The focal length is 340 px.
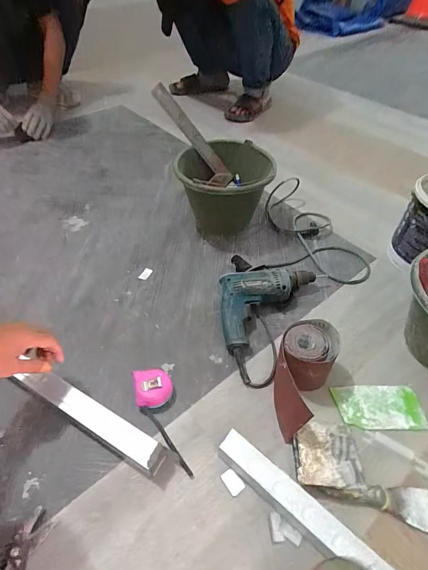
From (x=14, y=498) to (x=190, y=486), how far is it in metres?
0.262

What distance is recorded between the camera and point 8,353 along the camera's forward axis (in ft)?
1.630

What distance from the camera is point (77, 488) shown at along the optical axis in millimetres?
521

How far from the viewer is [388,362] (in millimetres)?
669

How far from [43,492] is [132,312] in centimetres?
35.1

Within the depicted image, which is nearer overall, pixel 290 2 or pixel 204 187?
pixel 204 187

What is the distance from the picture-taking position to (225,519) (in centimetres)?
50.1

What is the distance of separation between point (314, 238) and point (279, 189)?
178 millimetres

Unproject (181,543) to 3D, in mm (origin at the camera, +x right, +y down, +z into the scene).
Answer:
(-46, 362, 483)

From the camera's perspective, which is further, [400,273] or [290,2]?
[290,2]

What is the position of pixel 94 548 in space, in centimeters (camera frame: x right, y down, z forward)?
(-16.3, 36.2, 47.3)

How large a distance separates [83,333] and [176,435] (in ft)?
0.937

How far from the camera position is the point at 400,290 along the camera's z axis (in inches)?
30.23

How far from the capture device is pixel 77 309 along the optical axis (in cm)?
75.6

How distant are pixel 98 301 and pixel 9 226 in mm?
378

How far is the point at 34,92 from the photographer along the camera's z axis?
131.5cm

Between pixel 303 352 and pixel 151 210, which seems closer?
pixel 303 352

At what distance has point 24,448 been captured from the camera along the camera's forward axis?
566 millimetres

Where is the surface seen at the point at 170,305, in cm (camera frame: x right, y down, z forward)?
(-9.4, 4.6, 75.2)

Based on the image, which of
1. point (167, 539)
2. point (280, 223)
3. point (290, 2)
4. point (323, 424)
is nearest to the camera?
point (167, 539)

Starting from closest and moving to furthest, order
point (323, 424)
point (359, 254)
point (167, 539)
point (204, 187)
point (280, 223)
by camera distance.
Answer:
point (167, 539), point (323, 424), point (204, 187), point (359, 254), point (280, 223)

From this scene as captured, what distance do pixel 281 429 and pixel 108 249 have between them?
0.594 m

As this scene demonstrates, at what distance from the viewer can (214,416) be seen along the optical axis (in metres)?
0.598
